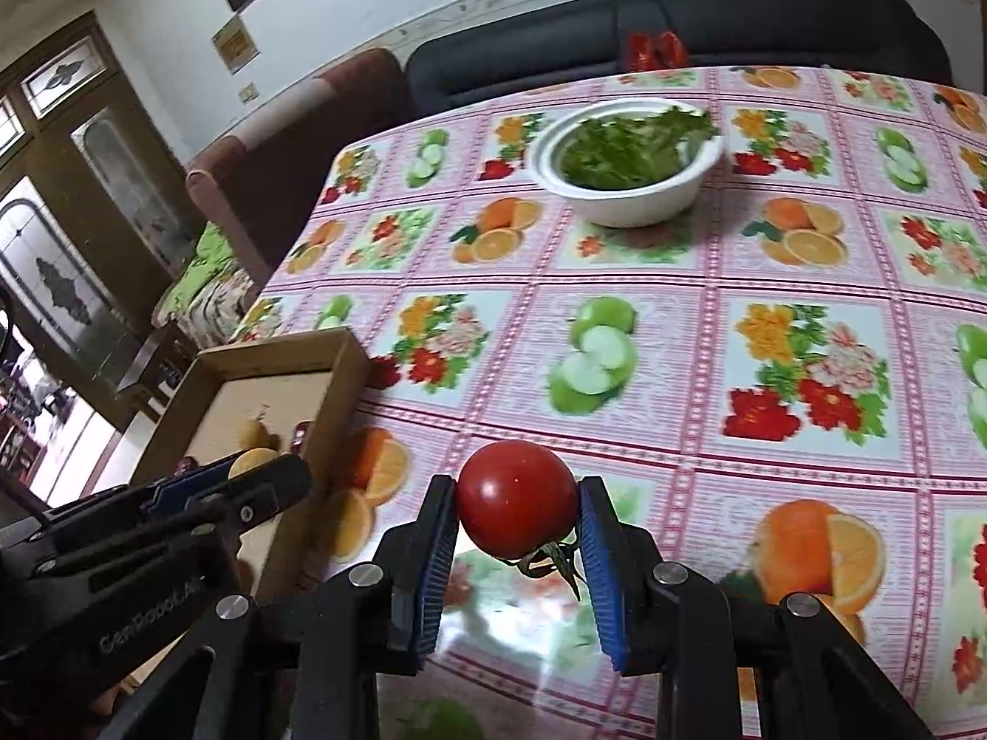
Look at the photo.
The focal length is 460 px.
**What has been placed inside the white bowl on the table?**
Leafy greens

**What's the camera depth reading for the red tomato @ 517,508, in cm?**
Approximately 10.7 centimetres.

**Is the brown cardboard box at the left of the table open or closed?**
Open

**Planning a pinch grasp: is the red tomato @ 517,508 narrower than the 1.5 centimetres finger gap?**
No.

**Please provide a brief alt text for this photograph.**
Gripper holding a red tomato

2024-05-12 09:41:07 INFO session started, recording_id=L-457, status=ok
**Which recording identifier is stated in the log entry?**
L-457

